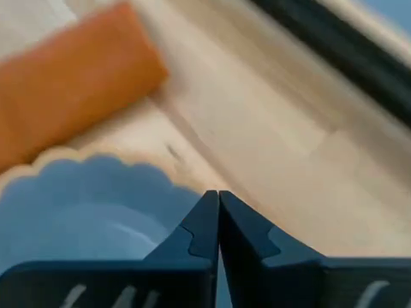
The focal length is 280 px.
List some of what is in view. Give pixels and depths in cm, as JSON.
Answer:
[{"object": "black rail", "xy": [360, 77], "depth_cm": 18.5}]

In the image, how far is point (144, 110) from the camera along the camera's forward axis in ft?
0.688

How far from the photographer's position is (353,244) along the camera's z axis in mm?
171

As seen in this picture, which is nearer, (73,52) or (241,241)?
(241,241)

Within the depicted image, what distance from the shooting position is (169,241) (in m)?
0.066

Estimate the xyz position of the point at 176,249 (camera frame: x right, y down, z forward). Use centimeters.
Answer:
(-0.6, 2.1, 6.1)

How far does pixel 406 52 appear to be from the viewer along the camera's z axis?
0.589ft

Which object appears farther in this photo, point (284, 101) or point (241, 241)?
point (284, 101)

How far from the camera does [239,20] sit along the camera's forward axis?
8.38 inches

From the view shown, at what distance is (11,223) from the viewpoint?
0.199 meters

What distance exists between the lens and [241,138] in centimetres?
19.4

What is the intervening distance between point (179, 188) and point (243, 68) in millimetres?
98

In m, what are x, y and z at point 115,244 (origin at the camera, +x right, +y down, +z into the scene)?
(-0.062, 0.062, 0.187)

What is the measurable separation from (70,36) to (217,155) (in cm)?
14.4

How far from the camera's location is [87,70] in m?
0.198

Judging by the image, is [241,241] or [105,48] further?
[105,48]

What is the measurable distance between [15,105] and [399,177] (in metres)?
0.270

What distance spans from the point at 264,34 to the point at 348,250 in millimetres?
158
